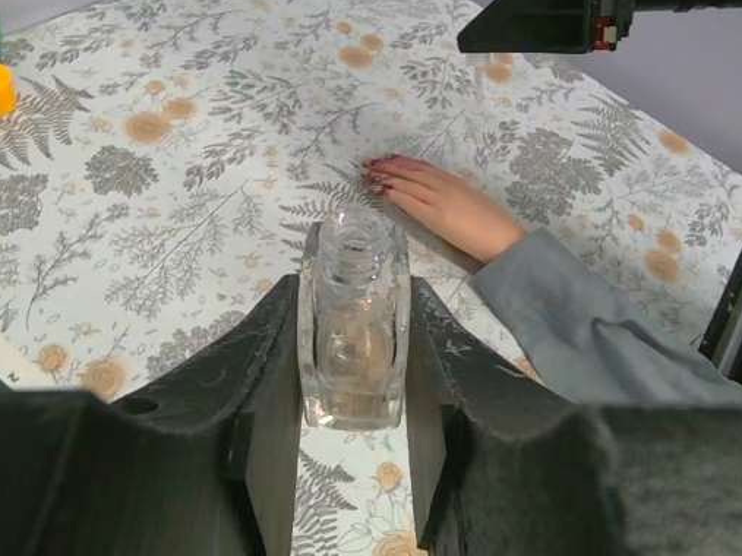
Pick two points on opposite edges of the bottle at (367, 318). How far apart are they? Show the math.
True span ≈ 2.0 cm
Opposite edges: (297, 318), (409, 318)
Span in pixels = 409 - 297 = 112 px
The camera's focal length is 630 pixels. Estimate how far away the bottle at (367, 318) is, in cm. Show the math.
Depth = focal length · true span / span in pixels = 630 · 2.0 / 112 = 11.2 cm
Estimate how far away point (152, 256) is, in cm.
50.7
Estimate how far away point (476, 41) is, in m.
0.400
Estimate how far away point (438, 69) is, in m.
0.759
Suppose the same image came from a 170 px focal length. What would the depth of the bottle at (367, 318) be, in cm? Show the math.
Depth = focal length · true span / span in pixels = 170 · 2.0 / 112 = 3.0 cm
